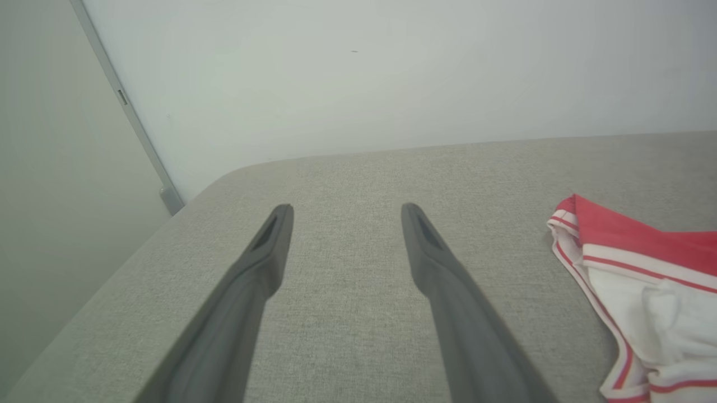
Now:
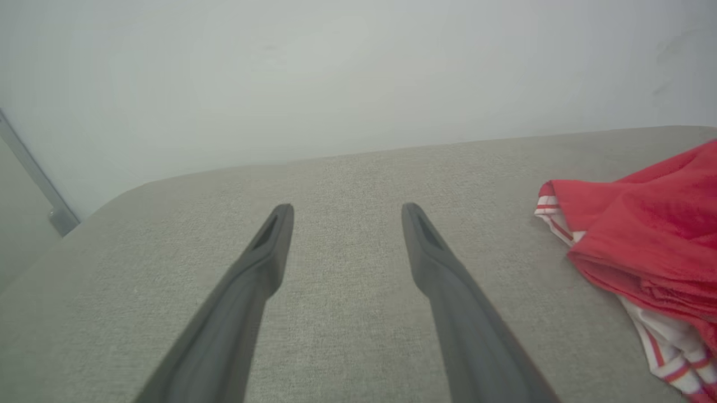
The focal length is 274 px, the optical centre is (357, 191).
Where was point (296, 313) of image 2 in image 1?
[393, 261]
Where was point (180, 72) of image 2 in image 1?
[276, 74]
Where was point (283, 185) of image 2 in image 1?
[367, 169]
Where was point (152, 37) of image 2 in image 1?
[257, 44]
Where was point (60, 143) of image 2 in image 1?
[174, 131]
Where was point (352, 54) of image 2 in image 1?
[427, 55]
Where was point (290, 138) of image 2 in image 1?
[364, 133]
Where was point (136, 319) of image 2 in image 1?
hidden
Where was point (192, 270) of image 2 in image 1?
[304, 227]
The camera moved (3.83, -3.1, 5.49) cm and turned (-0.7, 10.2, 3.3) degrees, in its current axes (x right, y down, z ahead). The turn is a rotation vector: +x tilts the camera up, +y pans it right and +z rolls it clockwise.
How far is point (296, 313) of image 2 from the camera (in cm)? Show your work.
Same point in image 1: (393, 261)
Lens distortion: small
Corrected for the turn = (393, 261) rotated by (0.7, -10.2, -3.3) degrees = (348, 256)
Parallax in y = 256 - 313 = -57 px
Pixels from centre = 256 - 191 = 65 px
Depth = (focal length × move down - pixels from centre × move ahead) / parallax = (274 × (-3.1) - 65 × 5.49) / (-57) = (-849.4 - 356.85) / (-57) = -1206.25 / (-57) = 21.2 cm
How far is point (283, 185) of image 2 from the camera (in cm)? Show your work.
Same point in image 1: (367, 169)
Lens distortion: small
Corrected for the turn = (367, 169) rotated by (0.7, -10.2, -3.3) degrees = (317, 166)
Parallax in x = 317 - 283 = 34 px
Pixels from centre = 317 - 357 = -40 px
Depth = (focal length × move right - pixels from centre × move ahead) / parallax = (274 × 3.83 - (-40) × 5.49) / 34 = (1049.42 - (-219.6)) / 34 = 1269.02 / 34 = 37.3 cm
